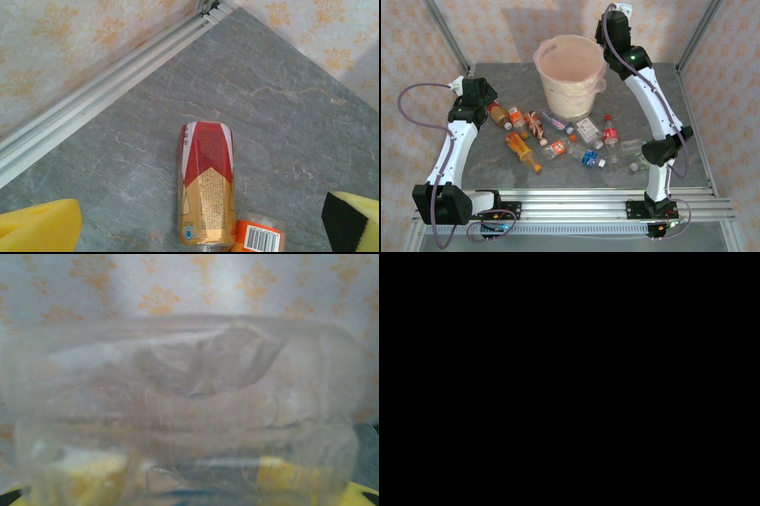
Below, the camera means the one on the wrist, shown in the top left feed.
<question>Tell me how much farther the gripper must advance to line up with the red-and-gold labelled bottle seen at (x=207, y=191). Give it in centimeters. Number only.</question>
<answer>13.9</answer>
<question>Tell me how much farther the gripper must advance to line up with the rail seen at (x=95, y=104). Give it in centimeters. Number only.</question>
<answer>25.8</answer>
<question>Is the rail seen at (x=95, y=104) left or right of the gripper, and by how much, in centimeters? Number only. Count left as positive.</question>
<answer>15.5</answer>
